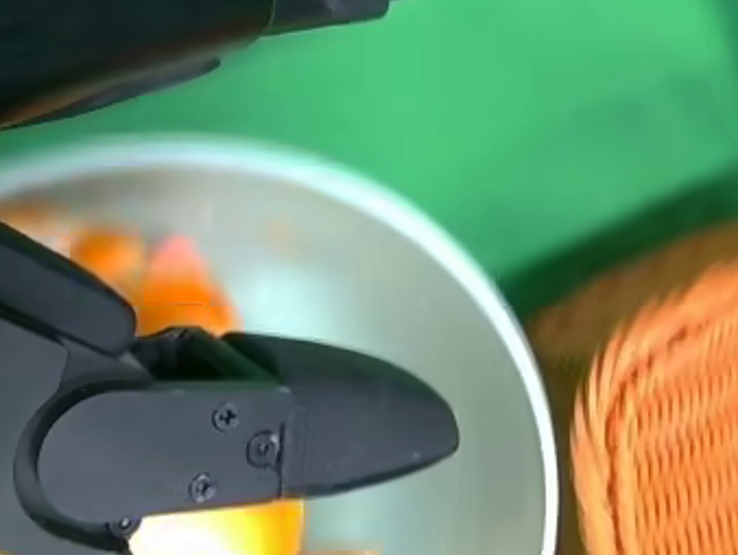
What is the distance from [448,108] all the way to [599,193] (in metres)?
0.076

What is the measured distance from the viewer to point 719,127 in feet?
1.150

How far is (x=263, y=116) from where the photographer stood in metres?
0.260

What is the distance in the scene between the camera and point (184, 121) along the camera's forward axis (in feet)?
0.817

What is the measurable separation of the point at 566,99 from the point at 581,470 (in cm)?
13.6

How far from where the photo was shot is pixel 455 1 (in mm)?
280

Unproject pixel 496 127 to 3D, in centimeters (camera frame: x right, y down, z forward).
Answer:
(4.3, -5.2, 30.0)

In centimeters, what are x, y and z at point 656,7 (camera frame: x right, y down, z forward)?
(10.4, -9.8, 31.8)

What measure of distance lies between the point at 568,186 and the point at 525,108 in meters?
0.036

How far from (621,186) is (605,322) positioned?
0.080 meters

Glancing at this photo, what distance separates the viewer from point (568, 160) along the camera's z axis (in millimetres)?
318

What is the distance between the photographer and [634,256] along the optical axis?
34.3 centimetres

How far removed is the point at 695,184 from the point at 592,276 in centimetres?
5.9

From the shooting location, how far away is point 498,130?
30.1 centimetres

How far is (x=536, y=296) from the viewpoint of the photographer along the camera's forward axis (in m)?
0.325

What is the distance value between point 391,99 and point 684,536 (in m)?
0.234

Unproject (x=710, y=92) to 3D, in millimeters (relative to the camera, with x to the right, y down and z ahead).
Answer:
(132, -72, 343)

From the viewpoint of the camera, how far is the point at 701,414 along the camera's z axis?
370mm
